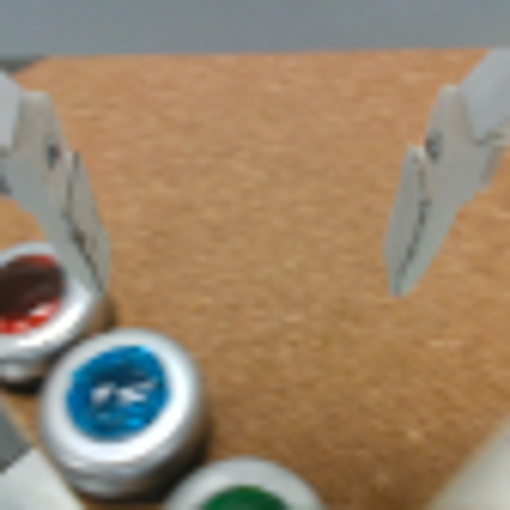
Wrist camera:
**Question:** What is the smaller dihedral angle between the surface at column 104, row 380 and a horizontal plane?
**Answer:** About 4°

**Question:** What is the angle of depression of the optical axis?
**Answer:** About 53°

